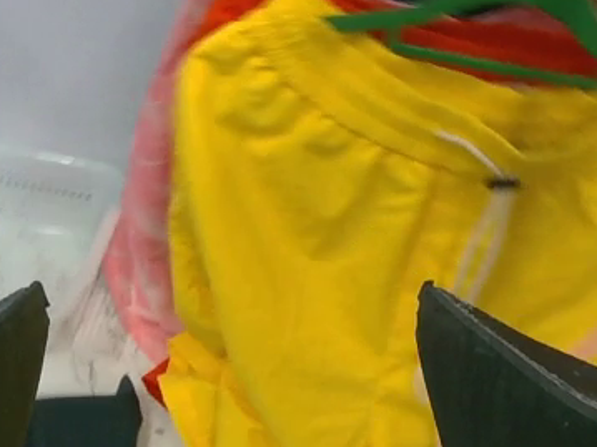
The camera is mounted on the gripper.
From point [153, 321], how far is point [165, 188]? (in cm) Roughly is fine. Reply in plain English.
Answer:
From point [153, 321] to point [165, 188] it is 19 cm.
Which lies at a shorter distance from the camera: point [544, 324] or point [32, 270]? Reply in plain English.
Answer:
Of point [544, 324] and point [32, 270], the lower depth value goes to point [544, 324].
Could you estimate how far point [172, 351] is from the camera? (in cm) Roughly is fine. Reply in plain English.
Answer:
The camera is separated from point [172, 351] by 71 cm.
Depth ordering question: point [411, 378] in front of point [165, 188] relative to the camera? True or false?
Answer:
true
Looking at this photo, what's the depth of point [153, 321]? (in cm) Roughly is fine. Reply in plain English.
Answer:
The depth of point [153, 321] is 73 cm.
